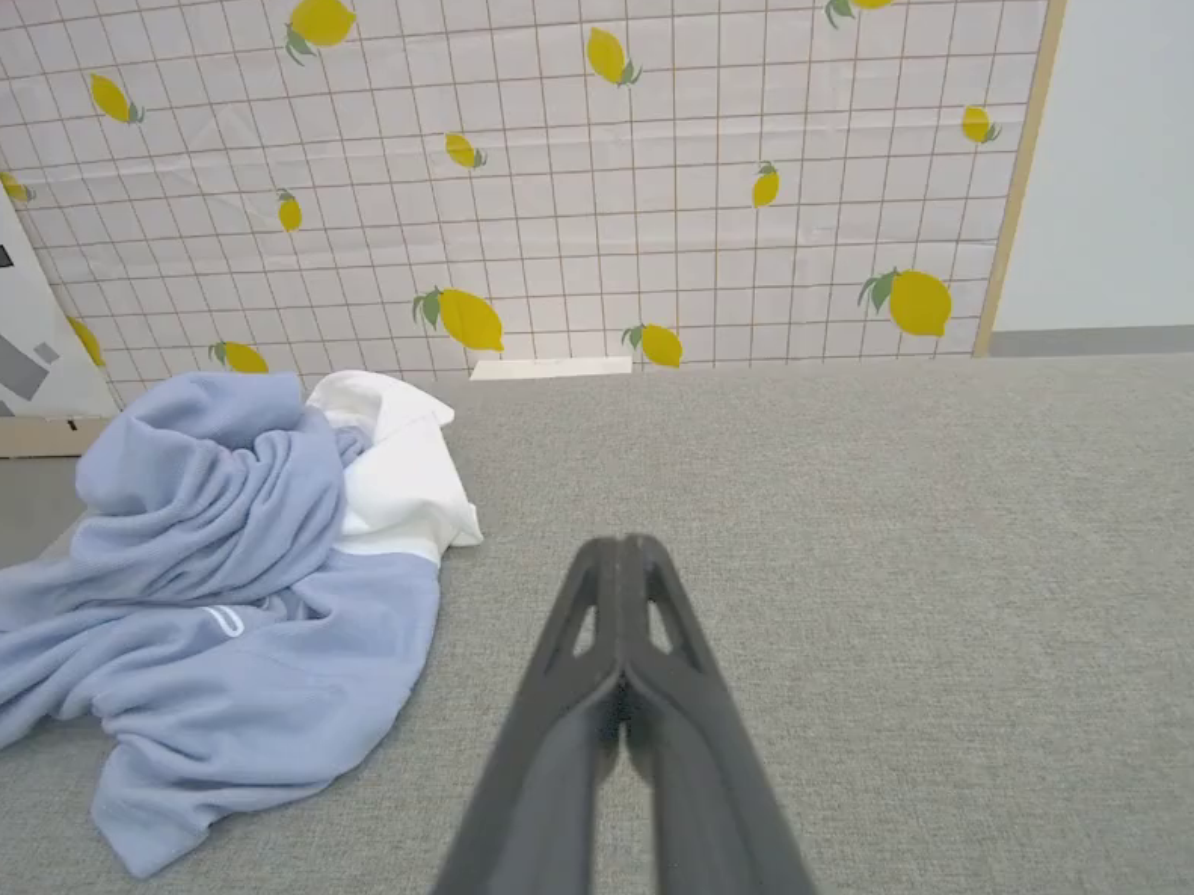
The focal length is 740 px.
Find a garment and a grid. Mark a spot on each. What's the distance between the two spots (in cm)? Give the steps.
Garment: at (222, 627), depth ≈ 27.0 cm
Grid: at (604, 234), depth ≈ 90.4 cm
Offset across the image ≈ 40.7 cm
Depth offset = 90.4 − 27.0 = 63.4 cm
Straight-line distance = √(offset across the image² + depth offset²) = √(40.7² + 63.4²) = 75.3 cm
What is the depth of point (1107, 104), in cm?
93.2
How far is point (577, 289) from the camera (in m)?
0.946
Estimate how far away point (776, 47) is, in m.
0.776
